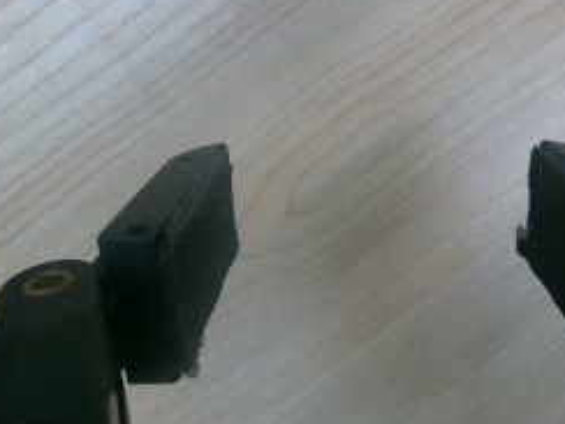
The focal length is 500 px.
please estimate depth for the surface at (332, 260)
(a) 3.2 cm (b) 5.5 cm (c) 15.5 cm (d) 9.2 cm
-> c
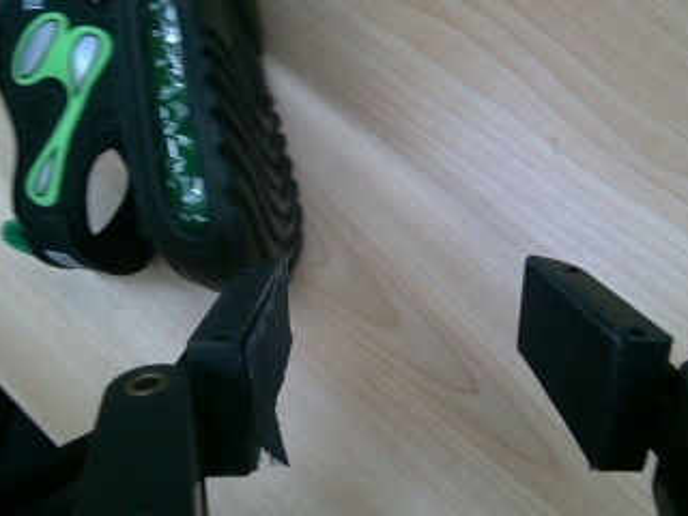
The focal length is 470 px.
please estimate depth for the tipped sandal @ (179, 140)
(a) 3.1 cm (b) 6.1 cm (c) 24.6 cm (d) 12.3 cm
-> d
